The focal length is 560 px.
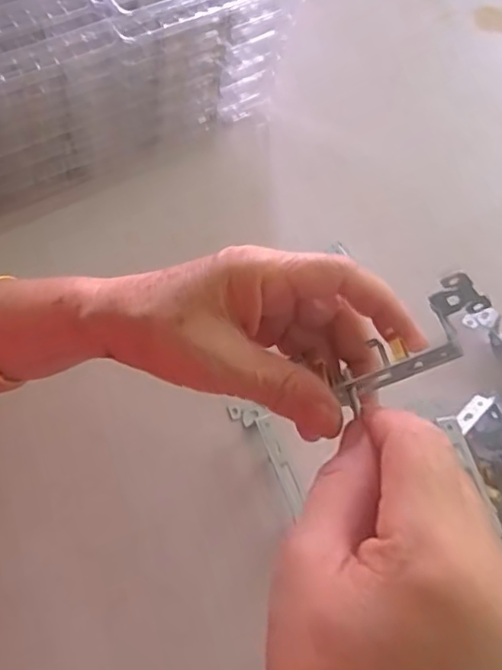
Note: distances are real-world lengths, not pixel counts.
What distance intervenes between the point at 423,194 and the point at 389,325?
344mm

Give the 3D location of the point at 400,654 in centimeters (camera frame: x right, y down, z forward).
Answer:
(3.8, 8.3, 20.6)

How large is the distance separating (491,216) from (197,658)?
1.450 feet

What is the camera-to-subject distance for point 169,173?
0.529 metres

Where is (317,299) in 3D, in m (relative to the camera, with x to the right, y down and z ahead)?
(0.031, -0.023, 0.299)

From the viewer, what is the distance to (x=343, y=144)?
0.588 metres

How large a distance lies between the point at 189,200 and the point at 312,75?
8.83 inches

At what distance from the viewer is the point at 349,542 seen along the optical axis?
23.8 centimetres

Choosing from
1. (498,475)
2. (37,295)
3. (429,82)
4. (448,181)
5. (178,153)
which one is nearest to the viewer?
(37,295)

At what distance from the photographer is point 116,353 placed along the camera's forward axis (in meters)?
0.297

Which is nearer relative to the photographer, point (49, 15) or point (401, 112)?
point (49, 15)

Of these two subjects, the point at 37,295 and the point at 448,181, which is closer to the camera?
the point at 37,295

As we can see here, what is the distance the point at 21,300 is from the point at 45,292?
0.015 metres

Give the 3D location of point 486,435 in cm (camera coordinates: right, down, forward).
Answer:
(15.9, 5.5, 47.6)

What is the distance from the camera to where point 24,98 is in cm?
36.4

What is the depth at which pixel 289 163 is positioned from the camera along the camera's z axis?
1.860 ft

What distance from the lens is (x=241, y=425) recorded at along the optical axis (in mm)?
458

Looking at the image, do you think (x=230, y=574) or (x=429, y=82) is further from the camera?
(x=429, y=82)

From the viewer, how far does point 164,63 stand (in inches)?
17.49

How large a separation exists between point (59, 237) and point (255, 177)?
0.204 m

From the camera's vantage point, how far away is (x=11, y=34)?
1.213 ft

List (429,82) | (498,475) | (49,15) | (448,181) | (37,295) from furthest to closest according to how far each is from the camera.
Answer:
1. (429,82)
2. (448,181)
3. (498,475)
4. (49,15)
5. (37,295)

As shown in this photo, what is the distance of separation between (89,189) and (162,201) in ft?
0.238
